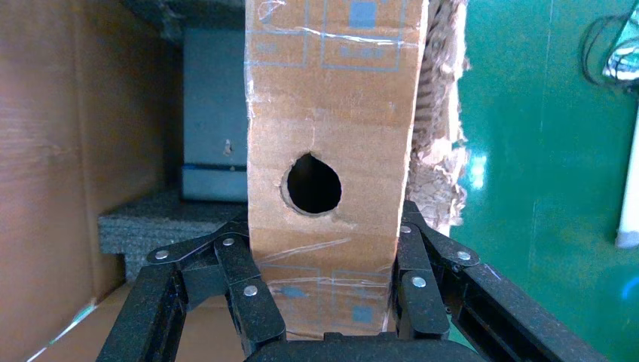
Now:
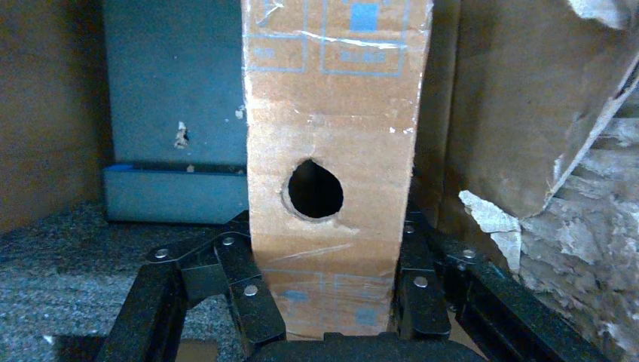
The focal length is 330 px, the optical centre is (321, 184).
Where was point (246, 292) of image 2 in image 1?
on the gripper
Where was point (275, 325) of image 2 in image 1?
on the gripper
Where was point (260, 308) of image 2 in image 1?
on the gripper
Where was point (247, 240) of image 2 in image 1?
on the gripper
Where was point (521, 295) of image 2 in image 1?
on the gripper
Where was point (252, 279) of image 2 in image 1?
on the gripper
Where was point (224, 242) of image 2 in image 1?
on the gripper
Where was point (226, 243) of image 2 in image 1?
on the gripper
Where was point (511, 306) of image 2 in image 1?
on the gripper
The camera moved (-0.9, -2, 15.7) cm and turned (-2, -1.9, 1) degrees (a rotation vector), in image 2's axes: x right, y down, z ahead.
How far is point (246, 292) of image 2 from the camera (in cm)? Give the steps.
Same point in image 1: it moves with the camera, so can't triangulate
Estimated depth: about 8.8 cm
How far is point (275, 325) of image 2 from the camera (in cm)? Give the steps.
Same point in image 1: it moves with the camera, so can't triangulate
Estimated depth: about 7.8 cm
